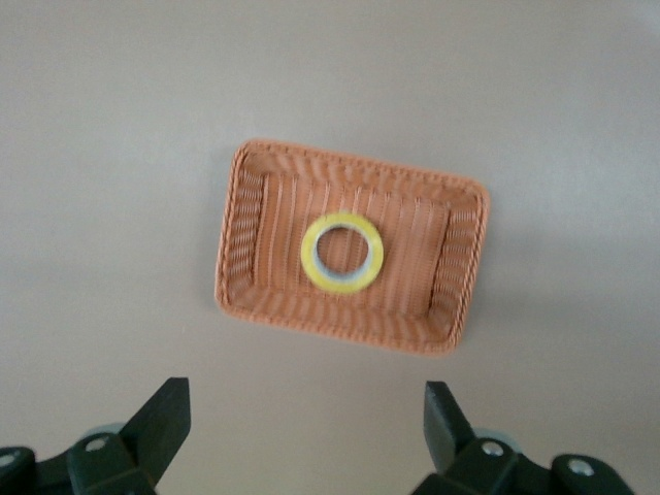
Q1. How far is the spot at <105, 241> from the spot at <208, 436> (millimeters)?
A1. Estimated: 351 mm.

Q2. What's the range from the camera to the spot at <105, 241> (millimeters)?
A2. 610 mm or so.

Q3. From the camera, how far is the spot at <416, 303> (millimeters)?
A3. 602 mm, roughly.

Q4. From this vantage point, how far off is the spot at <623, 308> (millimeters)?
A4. 594 mm, roughly.

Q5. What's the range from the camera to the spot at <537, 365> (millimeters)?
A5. Around 610 mm.

